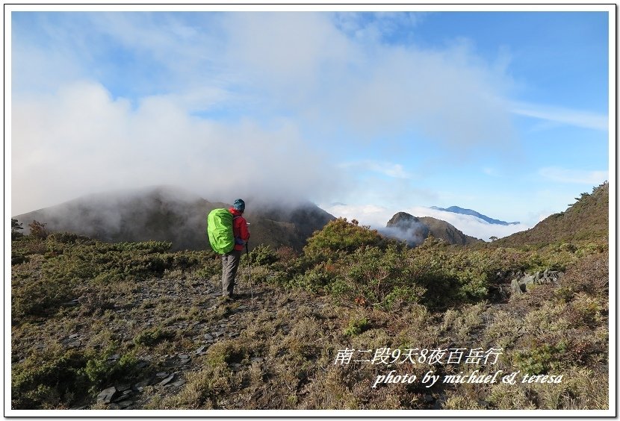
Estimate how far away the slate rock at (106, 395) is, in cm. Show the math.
Edge pixels: (96, 399), (117, 391)
Actual span ≈ 33.5 cm
Span in pixels = √((117 - 96)² + (399 - 391)²) = 22 px
Focal length ≈ 320 px
Distance = focal length × actual span / span in pixels = 320 × 33.5 / 22 = 487.3 cm
